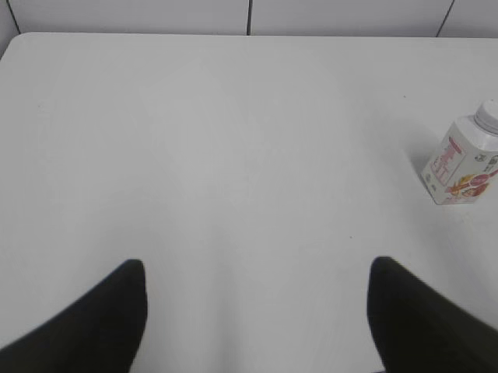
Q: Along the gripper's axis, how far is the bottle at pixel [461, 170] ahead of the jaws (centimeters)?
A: 29.9
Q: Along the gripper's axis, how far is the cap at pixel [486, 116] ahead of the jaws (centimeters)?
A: 29.2
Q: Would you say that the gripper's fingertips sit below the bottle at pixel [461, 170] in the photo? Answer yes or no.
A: Yes.
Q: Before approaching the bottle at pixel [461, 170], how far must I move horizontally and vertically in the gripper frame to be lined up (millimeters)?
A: right 228, down 73
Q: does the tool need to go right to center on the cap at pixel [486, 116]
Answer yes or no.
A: Yes.
